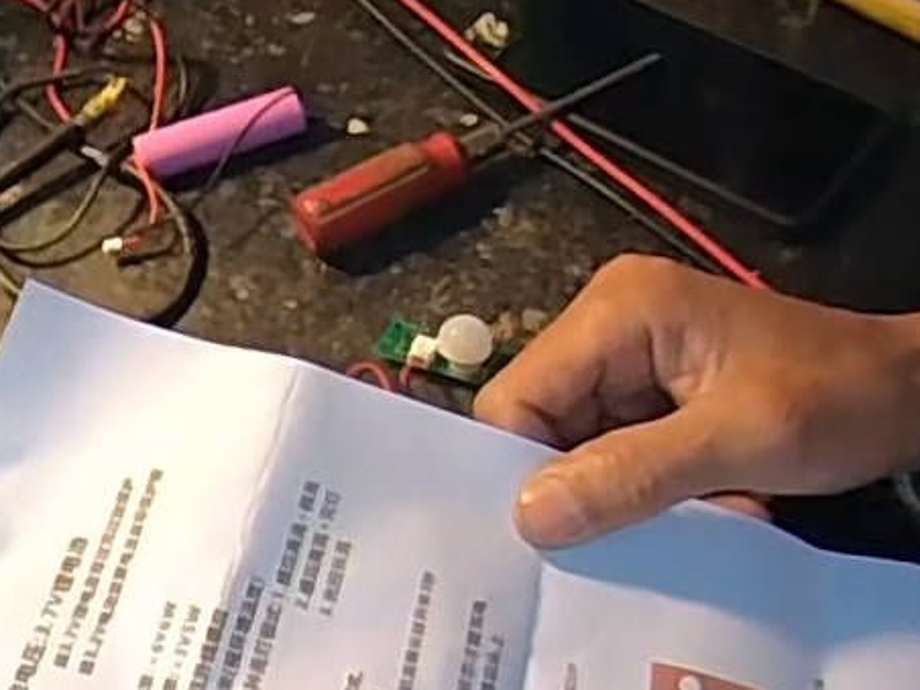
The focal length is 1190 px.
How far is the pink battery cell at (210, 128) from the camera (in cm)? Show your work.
Edge pixels: (135, 164), (304, 107)
Actual size across the line of sight ≈ 6.8 cm
Size in pixels = √((304 - 135)² + (164 - 107)²) = 178 px
Distance = focal length · actual size / size in pixels = 1190 · 6.8 / 178 = 45.5 cm
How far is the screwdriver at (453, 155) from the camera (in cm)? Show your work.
Edge pixels: (298, 234), (658, 54)
Actual size across the line of sight ≈ 14.9 cm
Size in pixels = √((658 - 298)² + (234 - 54)²) = 402 px
Distance = focal length · actual size / size in pixels = 1190 · 14.9 / 402 = 44.1 cm
